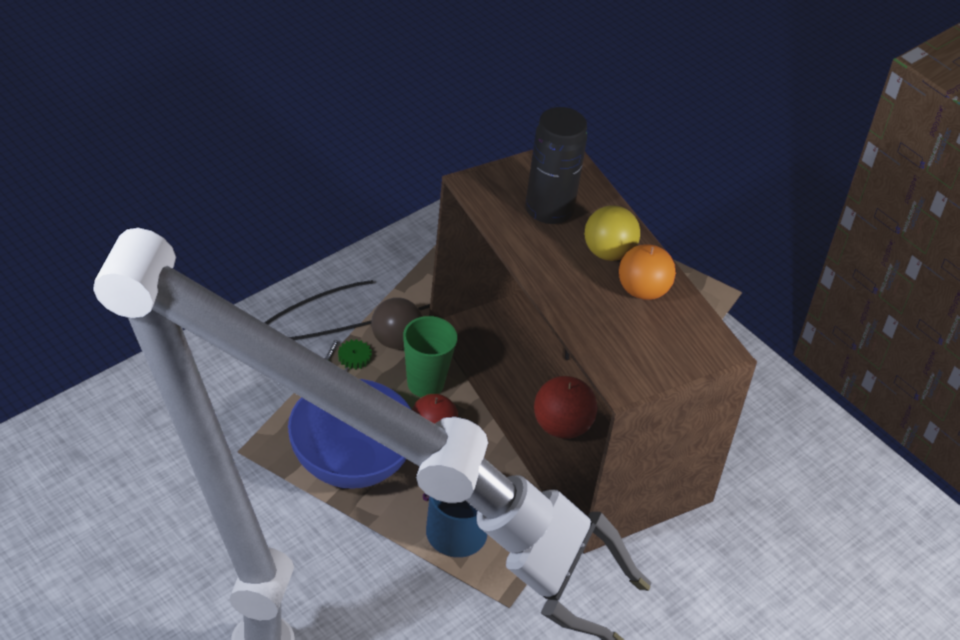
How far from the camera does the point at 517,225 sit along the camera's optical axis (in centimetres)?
206.1

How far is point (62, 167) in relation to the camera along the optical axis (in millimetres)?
3751

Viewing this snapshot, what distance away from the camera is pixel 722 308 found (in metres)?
2.376

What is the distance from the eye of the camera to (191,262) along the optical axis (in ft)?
11.764

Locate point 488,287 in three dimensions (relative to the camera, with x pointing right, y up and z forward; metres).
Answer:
(0.012, 0.045, 2.310)

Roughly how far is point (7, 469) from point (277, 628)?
0.446 metres

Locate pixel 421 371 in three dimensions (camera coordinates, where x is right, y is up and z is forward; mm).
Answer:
(-76, -67, 2168)

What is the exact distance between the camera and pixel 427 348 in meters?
2.218

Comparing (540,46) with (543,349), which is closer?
(543,349)

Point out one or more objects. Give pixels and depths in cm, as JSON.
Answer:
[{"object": "ball", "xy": [612, 232], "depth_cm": 198.5}]

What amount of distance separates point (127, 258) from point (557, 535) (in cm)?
49.7

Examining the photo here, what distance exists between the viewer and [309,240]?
12.015 ft

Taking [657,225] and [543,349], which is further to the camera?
[657,225]

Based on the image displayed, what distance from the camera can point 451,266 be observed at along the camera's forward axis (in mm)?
2237

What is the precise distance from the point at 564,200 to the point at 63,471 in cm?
70.9

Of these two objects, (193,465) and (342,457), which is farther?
(342,457)

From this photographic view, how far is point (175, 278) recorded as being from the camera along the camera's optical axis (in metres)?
1.502

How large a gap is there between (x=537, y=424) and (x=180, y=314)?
2.574 ft
